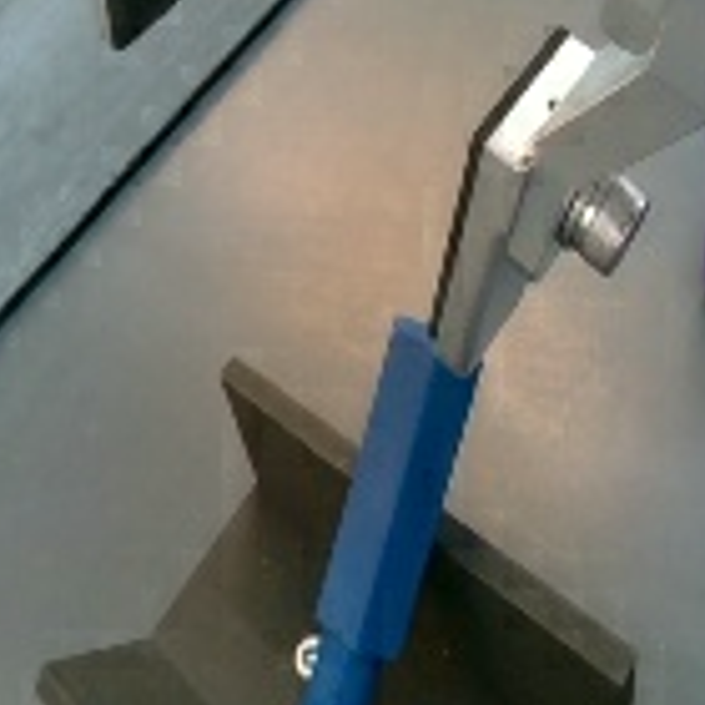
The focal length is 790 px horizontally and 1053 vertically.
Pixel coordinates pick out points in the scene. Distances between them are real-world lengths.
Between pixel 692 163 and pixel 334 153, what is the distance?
13.9cm

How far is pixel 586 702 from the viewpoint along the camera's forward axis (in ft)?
0.593

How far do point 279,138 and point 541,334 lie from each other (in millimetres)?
145

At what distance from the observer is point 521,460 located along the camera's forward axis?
0.832 feet

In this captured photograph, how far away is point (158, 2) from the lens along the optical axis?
175 mm

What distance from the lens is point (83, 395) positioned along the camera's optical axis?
0.301 metres

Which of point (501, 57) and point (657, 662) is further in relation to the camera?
point (501, 57)

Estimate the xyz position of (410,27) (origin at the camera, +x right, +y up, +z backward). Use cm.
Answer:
(2.7, 11.8, -38.1)

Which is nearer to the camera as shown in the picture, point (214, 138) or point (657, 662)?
point (657, 662)

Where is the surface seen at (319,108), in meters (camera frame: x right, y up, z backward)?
(-0.016, 0.085, -0.363)

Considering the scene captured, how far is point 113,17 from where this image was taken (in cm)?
16.7

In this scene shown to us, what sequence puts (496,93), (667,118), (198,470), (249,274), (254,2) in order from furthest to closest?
1. (254,2)
2. (496,93)
3. (249,274)
4. (198,470)
5. (667,118)

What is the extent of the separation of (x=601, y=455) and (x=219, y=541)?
11.9cm

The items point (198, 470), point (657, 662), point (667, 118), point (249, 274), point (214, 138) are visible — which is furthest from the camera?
point (214, 138)

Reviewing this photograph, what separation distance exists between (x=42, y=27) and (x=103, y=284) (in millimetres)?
103

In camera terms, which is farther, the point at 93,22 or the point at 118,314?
the point at 93,22

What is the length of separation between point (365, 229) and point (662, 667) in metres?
0.159

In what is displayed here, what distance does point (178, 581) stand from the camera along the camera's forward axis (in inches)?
9.97

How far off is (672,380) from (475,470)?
0.211 ft

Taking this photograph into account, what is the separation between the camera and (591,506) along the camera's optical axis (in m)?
0.243

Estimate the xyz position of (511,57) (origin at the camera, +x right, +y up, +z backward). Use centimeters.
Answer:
(6.9, 9.7, -35.2)

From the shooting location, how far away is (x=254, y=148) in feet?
1.173

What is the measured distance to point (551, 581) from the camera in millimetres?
233
